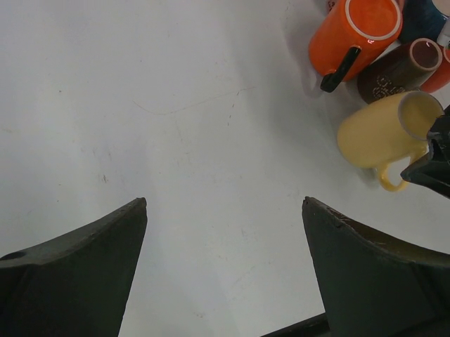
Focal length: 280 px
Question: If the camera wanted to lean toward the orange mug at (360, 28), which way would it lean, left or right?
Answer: Right.

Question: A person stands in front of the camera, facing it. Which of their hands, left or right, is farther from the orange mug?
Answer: Right.

